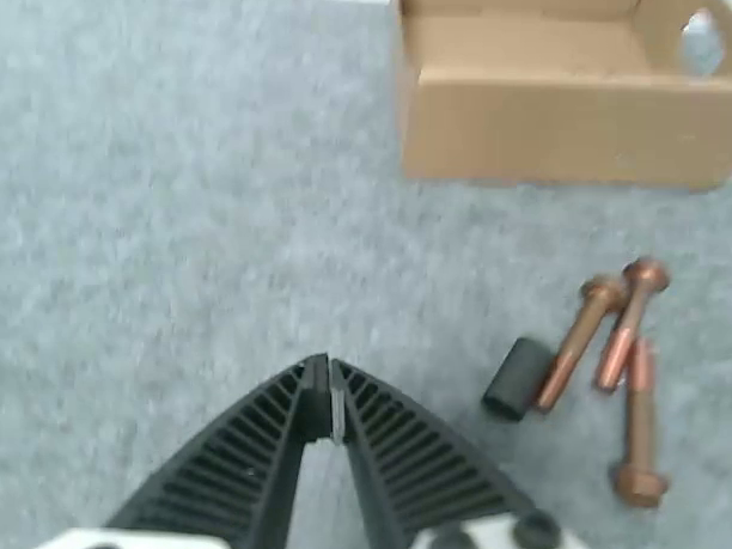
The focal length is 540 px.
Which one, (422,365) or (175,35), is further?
(175,35)

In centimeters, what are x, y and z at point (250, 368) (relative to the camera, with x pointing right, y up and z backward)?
(-5.0, -4.1, -23.5)

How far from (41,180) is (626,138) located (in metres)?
0.313

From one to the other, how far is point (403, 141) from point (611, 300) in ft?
0.432

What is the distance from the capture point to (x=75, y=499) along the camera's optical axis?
0.201m

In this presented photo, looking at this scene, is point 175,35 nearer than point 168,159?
No

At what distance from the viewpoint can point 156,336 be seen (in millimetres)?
242

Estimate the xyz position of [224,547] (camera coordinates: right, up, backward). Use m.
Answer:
(-0.019, -0.037, -0.073)

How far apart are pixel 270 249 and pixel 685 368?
0.203 meters

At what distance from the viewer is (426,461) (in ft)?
0.292

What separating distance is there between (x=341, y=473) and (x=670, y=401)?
5.77 inches

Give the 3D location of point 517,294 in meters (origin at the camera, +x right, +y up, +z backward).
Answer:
(0.074, -0.010, -0.266)

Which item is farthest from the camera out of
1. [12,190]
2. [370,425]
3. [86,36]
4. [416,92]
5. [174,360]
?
[86,36]

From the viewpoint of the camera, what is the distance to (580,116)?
271 millimetres

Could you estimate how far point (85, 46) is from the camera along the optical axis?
370 millimetres

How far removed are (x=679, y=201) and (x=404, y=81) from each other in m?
0.170

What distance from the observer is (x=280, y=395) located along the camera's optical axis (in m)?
0.112

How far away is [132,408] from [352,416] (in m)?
0.156

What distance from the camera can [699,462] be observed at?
0.222 meters

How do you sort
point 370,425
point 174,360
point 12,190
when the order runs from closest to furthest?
point 370,425 → point 174,360 → point 12,190

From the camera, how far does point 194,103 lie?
337mm

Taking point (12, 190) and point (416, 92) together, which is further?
point (12, 190)

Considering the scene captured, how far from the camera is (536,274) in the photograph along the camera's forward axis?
0.274 metres
